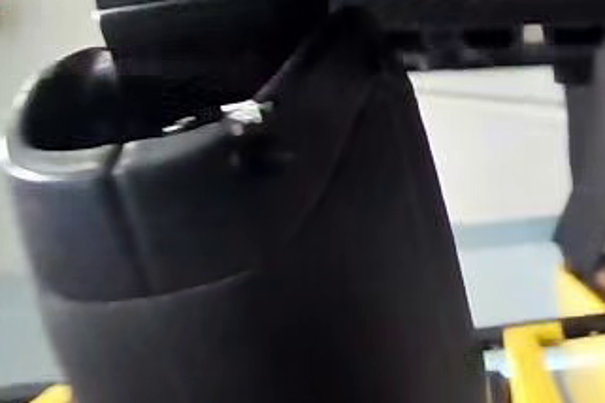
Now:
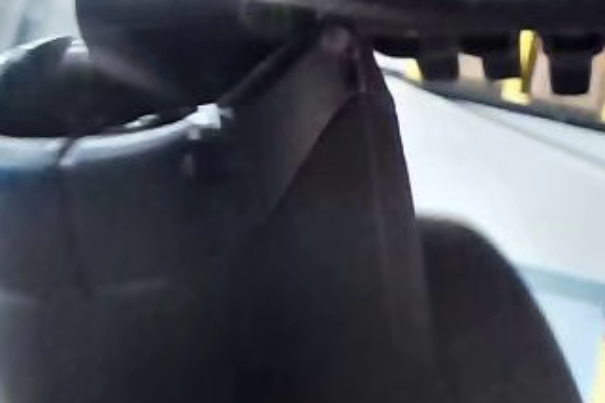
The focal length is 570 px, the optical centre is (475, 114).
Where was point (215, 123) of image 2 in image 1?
moved
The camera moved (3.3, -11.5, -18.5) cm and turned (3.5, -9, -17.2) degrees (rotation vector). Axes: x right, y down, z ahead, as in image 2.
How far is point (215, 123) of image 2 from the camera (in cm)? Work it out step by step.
Same point in image 1: it moved, so can't triangulate
Depth: about 5.5 cm
